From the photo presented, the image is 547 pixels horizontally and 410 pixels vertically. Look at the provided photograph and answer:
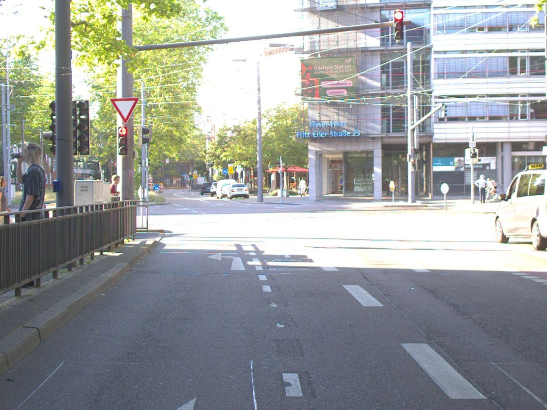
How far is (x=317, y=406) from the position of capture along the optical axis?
8.05 m

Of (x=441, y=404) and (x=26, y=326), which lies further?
(x=26, y=326)

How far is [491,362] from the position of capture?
10.0 meters

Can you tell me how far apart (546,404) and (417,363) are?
181cm

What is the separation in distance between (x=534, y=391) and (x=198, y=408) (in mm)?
2522

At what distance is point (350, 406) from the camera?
8.06m

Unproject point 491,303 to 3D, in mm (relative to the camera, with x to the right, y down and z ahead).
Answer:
(2749, 1239, 14768)

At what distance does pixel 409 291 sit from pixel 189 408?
867 centimetres

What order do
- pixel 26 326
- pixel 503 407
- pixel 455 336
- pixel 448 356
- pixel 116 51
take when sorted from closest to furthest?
pixel 503 407 < pixel 448 356 < pixel 26 326 < pixel 455 336 < pixel 116 51

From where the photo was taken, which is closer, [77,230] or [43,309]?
[43,309]

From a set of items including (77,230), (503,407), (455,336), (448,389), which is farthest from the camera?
(77,230)

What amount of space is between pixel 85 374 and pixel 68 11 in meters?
14.9

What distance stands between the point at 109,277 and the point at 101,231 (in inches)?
143

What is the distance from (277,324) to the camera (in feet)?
40.9

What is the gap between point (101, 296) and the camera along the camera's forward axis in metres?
14.8

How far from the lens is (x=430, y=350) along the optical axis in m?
10.6

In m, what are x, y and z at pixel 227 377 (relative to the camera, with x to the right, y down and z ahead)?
(-0.36, 1.34, 9.17)

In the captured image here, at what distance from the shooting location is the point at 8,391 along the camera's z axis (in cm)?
847

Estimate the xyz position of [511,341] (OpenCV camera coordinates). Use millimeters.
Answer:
(2297, 1309, 11301)

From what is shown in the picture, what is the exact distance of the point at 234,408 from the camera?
8033 millimetres

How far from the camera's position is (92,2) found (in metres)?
23.2

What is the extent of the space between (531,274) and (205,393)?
477 inches

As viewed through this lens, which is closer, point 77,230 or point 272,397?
point 272,397
